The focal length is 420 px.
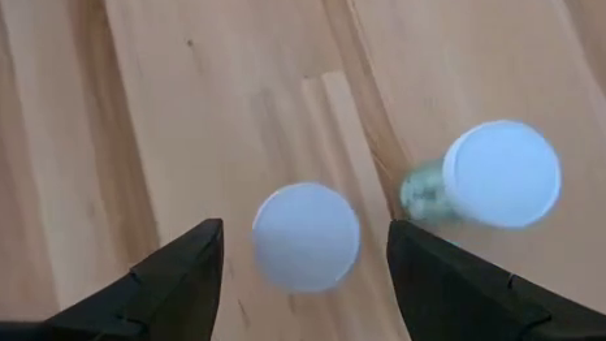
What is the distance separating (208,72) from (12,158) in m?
0.087

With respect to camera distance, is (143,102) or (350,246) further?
(143,102)

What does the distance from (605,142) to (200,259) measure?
0.539 feet

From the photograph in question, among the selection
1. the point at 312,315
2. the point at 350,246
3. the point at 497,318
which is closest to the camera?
the point at 497,318

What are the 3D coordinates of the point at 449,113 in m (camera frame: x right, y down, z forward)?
(0.057, -0.022, 0.169)

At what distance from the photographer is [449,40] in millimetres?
173

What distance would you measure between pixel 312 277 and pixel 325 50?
0.103 m

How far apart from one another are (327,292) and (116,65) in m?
0.124

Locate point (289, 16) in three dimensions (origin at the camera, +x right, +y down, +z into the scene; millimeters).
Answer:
(-6, -64, 173)

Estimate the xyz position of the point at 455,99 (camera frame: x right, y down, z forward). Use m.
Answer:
(0.060, -0.028, 0.170)

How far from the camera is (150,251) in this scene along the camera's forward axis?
0.158 meters

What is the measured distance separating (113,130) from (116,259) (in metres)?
0.051

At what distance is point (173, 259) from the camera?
0.255 ft

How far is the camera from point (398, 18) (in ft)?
0.571

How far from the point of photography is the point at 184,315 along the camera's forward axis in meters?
0.071

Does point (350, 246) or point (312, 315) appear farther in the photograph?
point (312, 315)

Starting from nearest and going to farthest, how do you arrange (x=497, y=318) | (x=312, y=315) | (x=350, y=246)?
(x=497, y=318)
(x=350, y=246)
(x=312, y=315)

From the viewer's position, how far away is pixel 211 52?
0.170 meters

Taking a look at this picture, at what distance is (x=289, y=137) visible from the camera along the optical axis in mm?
166

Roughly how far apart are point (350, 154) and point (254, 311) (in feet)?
0.229

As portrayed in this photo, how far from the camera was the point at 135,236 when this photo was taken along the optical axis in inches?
6.27

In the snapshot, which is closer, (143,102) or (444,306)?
(444,306)

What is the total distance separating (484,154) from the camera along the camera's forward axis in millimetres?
104
